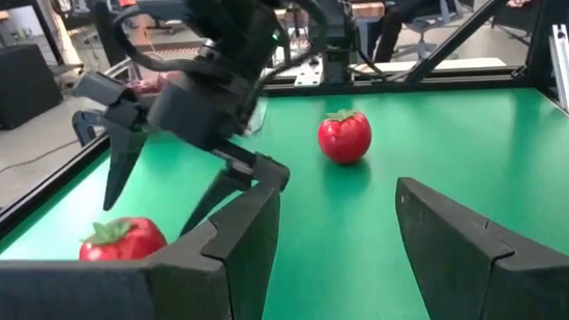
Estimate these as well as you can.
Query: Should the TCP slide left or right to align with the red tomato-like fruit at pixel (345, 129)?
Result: I'm going with right.
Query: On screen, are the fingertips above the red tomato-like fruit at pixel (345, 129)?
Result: No.
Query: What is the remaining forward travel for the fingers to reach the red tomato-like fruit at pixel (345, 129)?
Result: About 11.6 in, forward only.
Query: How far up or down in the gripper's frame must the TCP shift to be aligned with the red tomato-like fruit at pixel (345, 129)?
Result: It's 3.0 in down in the gripper's frame.
